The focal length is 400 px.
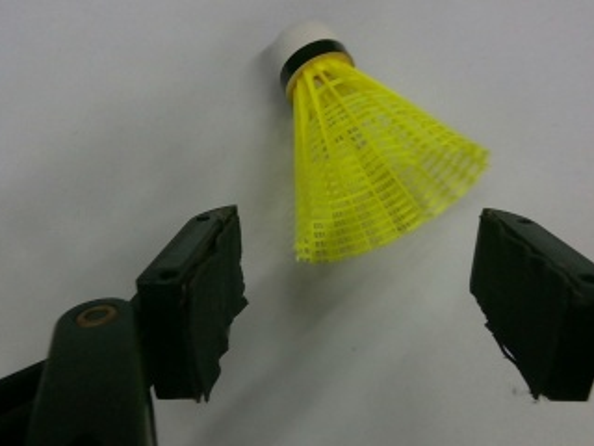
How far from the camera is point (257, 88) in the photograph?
0.152 meters

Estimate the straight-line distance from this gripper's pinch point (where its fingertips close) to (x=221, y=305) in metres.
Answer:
0.043

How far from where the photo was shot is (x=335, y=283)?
0.147 meters

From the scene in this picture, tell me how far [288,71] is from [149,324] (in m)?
0.093

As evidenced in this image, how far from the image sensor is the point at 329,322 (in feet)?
0.477

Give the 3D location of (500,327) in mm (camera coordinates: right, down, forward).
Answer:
(47, 24, 89)

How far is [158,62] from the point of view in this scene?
15.2 centimetres

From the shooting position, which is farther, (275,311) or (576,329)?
(275,311)

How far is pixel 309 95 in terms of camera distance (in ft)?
0.409

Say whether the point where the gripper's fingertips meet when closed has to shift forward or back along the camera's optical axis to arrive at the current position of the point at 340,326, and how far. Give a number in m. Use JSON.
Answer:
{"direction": "forward", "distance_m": 0.033}

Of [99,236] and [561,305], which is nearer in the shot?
[561,305]

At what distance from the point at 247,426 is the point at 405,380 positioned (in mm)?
58

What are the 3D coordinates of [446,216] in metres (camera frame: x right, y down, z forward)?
(0.057, -0.002, 0.149)

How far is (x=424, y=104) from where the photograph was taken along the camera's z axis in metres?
0.153

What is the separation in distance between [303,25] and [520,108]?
9.0cm

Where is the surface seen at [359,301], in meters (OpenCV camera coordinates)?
(0.023, 0.029, 0.146)

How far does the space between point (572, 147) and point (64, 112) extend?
0.194m

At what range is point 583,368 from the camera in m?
0.070

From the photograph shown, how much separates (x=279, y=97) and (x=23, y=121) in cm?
9.2

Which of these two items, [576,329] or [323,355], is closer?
[576,329]

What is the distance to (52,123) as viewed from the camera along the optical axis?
0.493ft

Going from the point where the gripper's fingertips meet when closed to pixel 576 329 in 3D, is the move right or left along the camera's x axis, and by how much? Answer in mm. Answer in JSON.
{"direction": "right", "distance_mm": 32}

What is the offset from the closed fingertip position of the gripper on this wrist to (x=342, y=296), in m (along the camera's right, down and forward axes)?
(0.000, 0.019, 0.033)

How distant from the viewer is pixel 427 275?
0.147m
